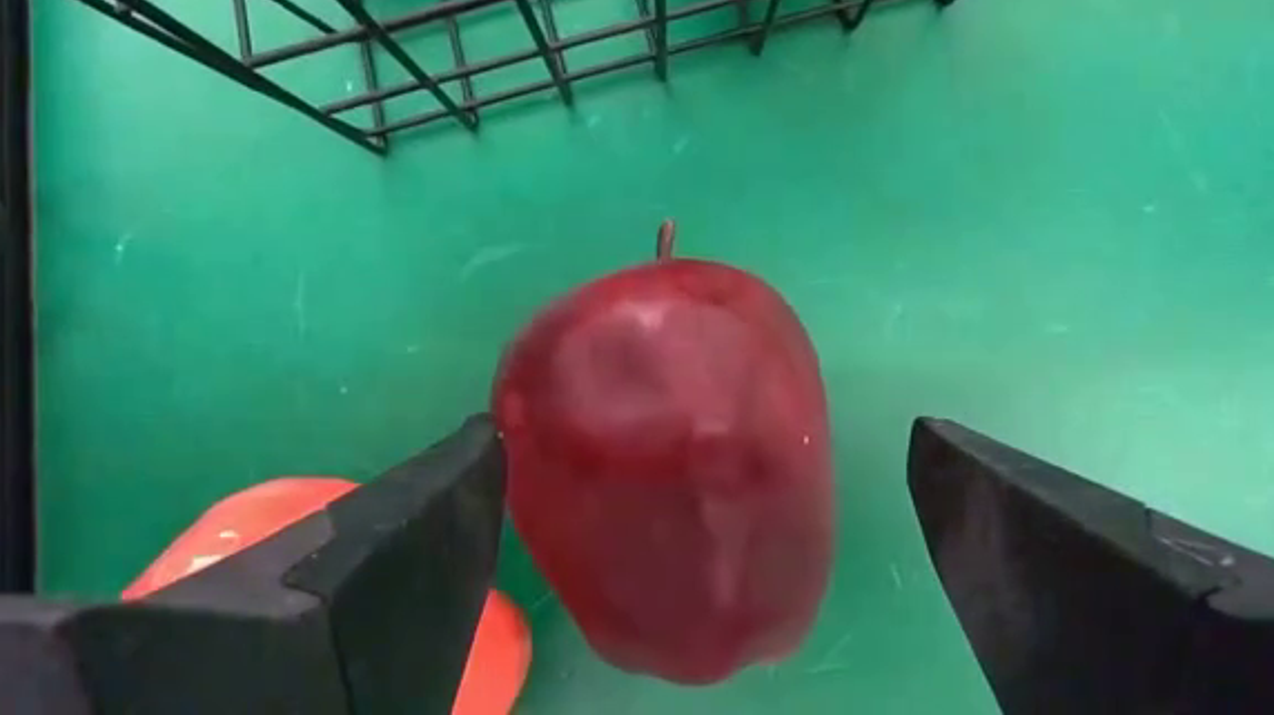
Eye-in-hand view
**Give your best guess for how wide the red apple-like toy fruit at (655, 395) is. Measure in mm. Number only.**
59

**What distance is the red apple-like toy fruit at (655, 395) from the camera at in mm? Number only.**
114

